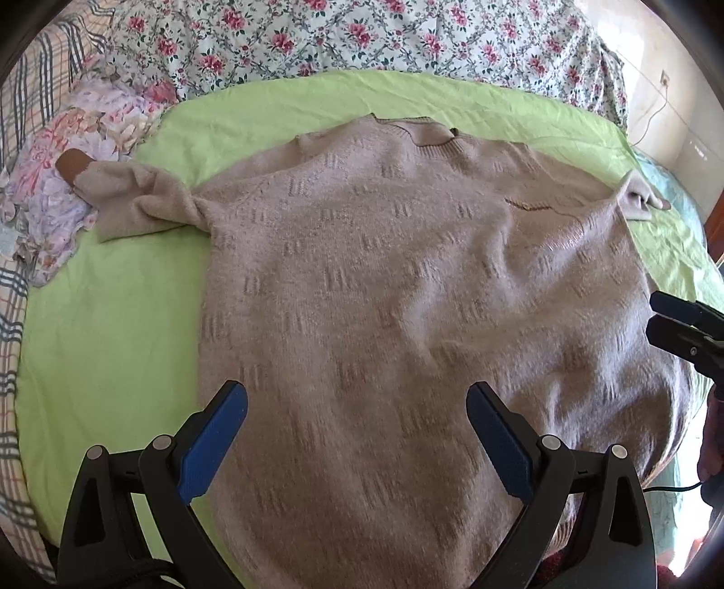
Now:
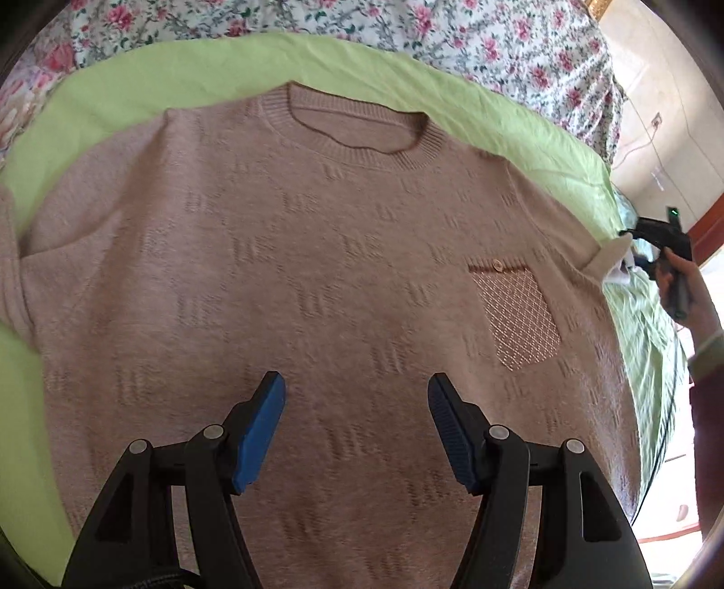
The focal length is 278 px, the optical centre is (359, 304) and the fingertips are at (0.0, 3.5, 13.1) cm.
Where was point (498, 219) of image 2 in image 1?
[525, 180]
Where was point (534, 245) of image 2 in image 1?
[555, 195]
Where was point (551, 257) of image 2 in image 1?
[571, 202]
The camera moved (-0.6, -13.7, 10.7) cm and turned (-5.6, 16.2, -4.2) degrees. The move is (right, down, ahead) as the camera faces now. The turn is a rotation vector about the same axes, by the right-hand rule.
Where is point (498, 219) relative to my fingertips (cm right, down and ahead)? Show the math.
Same point in image 1: (525, 180)
Lens distortion: too large to triangulate
Estimated depth ≈ 25.9 cm
Right of the camera ≈ 14.8 cm
Down from the camera ≈ -9.0 cm
Offset = (right, down, depth) - fingertips = (14.8, -9.0, 25.9) - (0.0, 3.5, 13.1) = (14.8, -12.5, 12.8) cm
Between the fingers? no
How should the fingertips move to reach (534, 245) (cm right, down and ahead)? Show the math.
Same point in image 1: (555, 195)
Lens distortion: too large to triangulate
Estimated depth ≈ 25.9 cm
Right of the camera ≈ 19.4 cm
Down from the camera ≈ -6.5 cm
Offset = (right, down, depth) - fingertips = (19.4, -6.5, 25.9) - (0.0, 3.5, 13.1) = (19.4, -10.0, 12.8) cm
Between the fingers? no
